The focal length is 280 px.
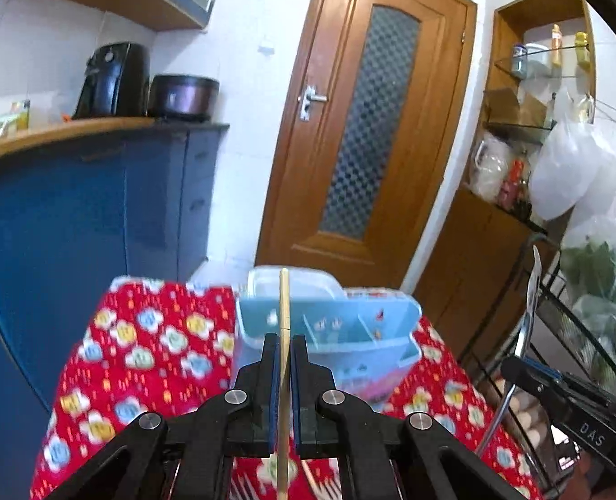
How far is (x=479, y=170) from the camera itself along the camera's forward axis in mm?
1064

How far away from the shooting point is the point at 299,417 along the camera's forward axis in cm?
7.3

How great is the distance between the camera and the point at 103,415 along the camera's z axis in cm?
19.4

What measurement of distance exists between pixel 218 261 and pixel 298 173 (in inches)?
27.54

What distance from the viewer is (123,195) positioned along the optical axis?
2.013 feet

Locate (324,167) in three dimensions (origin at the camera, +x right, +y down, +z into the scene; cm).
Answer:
(8.7, -40.8, 133.4)

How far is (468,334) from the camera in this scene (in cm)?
91.7

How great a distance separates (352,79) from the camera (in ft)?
3.760

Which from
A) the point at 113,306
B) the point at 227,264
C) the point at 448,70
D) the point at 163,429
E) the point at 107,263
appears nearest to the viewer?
the point at 163,429

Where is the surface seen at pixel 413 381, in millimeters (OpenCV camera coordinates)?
(160, 190, 357)

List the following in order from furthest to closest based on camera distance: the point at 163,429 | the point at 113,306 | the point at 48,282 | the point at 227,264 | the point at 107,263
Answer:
the point at 227,264 > the point at 107,263 > the point at 48,282 > the point at 113,306 > the point at 163,429

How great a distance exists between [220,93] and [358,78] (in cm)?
67.7

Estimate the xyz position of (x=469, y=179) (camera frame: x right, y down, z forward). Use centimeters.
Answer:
(76.3, -33.9, 112.6)

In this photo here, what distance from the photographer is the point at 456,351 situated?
95.5cm

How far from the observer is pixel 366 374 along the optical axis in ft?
0.760

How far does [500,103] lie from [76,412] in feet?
5.130

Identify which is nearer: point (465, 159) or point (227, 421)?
point (227, 421)

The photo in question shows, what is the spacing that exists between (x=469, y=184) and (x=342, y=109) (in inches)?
27.14

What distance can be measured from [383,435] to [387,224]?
4.799 ft

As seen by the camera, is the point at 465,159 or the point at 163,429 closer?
the point at 163,429

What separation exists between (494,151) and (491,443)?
46.77 inches

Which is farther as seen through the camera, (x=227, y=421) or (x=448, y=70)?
(x=448, y=70)

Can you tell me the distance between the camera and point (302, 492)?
0.185m
